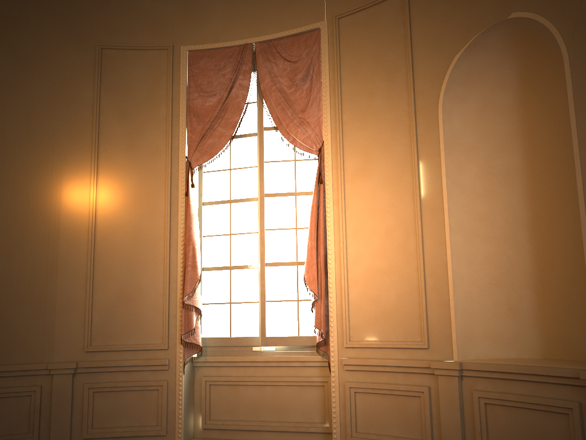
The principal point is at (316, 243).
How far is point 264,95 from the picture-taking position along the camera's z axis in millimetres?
4594

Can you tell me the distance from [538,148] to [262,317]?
2548mm

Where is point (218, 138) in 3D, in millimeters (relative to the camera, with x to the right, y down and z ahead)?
(-884, -951, 4597)

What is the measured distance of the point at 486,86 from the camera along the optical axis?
3.79m

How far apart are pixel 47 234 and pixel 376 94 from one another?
120 inches

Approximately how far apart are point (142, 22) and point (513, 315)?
165 inches

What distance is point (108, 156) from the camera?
181 inches

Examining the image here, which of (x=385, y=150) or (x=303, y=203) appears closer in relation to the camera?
(x=385, y=150)

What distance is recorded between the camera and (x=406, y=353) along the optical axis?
3710mm

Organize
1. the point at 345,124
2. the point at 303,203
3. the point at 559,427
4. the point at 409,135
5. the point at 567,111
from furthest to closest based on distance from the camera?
the point at 303,203 → the point at 345,124 → the point at 409,135 → the point at 567,111 → the point at 559,427

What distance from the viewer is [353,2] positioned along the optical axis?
14.1ft

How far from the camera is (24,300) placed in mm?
4272

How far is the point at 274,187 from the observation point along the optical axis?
4551 mm

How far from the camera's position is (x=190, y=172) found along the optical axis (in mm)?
4606

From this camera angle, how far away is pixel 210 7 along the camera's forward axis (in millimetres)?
4816

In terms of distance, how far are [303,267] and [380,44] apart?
195 cm

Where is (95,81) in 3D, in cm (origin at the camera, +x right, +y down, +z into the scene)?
(-203, -149, 466)

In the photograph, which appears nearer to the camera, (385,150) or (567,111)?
(567,111)

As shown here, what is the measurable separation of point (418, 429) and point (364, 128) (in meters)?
2.34

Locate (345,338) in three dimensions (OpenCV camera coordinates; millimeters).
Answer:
(227, 747, 3975)

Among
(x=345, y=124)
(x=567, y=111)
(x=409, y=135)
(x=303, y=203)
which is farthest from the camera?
(x=303, y=203)

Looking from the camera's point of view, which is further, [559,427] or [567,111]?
[567,111]

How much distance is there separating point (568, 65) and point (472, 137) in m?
0.90
